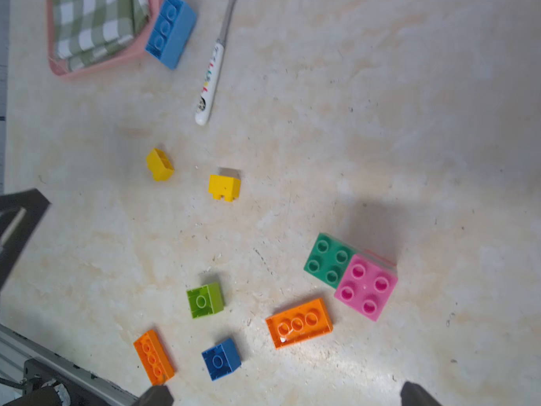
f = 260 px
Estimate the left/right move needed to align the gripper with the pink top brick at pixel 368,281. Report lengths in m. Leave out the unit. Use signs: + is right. +0.059
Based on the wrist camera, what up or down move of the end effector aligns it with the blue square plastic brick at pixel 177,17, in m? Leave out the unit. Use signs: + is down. -0.157
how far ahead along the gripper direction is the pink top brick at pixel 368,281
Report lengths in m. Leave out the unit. 0.099
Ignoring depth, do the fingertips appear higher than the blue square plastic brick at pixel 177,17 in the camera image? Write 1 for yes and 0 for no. 0
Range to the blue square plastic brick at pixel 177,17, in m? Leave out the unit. 0.273
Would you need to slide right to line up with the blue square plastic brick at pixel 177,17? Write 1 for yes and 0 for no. 0
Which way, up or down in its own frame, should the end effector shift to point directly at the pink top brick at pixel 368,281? down
